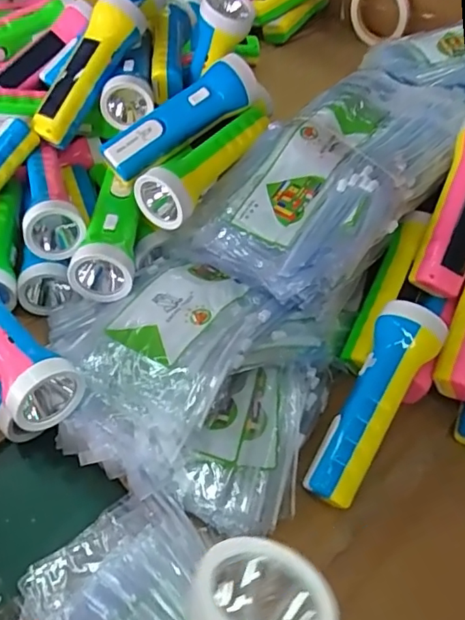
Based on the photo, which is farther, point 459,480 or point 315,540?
point 459,480

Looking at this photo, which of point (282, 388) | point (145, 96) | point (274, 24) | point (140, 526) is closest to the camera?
point (140, 526)

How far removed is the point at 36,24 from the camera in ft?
2.104

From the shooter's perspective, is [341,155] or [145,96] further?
[145,96]

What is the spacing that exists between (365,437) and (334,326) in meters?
0.110

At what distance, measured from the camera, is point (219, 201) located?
0.499 meters

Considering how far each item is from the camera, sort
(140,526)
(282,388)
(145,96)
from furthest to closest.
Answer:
(145,96) > (282,388) > (140,526)

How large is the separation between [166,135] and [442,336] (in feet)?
1.010

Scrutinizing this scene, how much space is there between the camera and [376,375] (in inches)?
16.46

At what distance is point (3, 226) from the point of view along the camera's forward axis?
543 millimetres

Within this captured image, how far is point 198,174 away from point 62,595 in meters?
0.347

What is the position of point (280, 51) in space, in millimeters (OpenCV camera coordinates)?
(77, -412, 865)

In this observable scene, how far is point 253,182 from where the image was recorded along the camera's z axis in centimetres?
49.7

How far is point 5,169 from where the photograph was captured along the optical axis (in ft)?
1.802

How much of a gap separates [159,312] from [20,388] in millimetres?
125

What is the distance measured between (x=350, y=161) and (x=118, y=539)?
1.205ft

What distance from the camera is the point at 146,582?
1.181ft

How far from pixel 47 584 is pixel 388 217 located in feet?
1.239

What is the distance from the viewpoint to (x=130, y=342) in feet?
1.442

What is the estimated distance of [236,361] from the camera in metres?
0.409

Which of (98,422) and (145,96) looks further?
(145,96)

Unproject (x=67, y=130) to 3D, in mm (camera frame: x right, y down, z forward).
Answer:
(-169, -184, 555)

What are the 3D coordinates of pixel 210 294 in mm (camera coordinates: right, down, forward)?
(-18, -13, 454)
